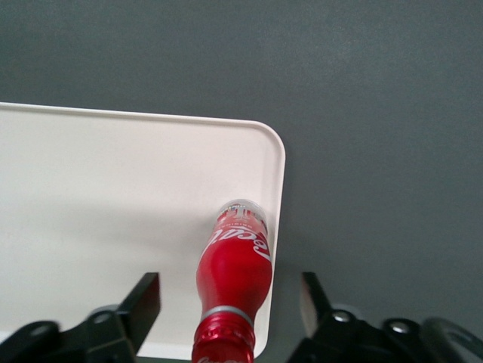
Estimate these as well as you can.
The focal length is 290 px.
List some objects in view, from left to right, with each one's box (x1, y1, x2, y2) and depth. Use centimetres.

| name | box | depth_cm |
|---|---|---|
| white tray | [0, 103, 285, 360] | 29.3 |
| red coca-cola bottle | [192, 200, 272, 363] | 16.3 |

